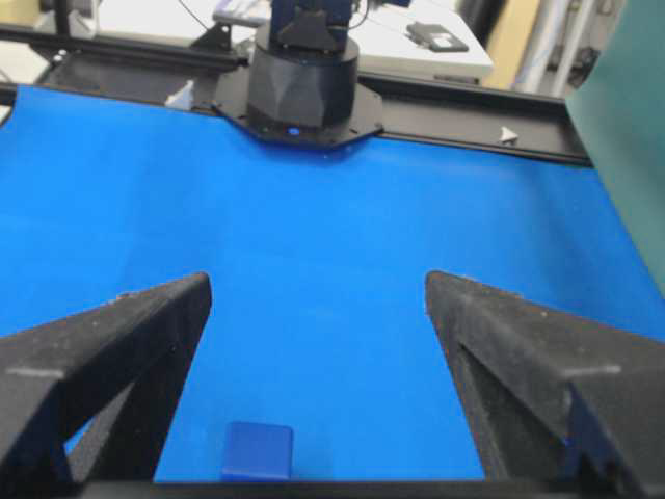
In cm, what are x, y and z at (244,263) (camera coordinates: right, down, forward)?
(-7.3, 0.5, 59.0)

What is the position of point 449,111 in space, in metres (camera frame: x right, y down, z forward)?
(0.153, -0.185, 0.856)

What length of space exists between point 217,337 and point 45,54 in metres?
0.52

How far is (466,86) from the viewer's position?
0.90m

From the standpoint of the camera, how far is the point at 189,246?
59.5 cm

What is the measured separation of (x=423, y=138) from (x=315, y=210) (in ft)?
0.63

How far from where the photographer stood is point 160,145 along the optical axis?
70.7 centimetres

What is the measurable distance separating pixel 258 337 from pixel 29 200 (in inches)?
10.01

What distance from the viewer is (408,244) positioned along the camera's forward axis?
2.111ft

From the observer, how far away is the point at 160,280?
0.56m

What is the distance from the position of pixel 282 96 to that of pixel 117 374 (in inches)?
26.15

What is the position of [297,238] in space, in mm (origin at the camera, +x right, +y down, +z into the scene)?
(-29, -18, 628)

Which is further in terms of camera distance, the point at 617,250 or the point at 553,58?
the point at 553,58

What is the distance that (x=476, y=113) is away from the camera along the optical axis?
2.835 ft

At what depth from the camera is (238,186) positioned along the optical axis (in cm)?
67.6

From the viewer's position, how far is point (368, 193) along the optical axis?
698mm

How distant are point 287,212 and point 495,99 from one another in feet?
1.27

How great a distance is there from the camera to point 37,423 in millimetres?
82

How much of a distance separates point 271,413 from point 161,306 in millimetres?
360

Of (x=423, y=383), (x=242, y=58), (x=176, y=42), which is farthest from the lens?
(x=176, y=42)

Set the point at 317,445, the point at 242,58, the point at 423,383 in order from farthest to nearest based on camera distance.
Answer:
the point at 242,58 → the point at 423,383 → the point at 317,445

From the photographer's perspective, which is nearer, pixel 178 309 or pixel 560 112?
pixel 178 309

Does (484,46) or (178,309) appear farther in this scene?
(484,46)
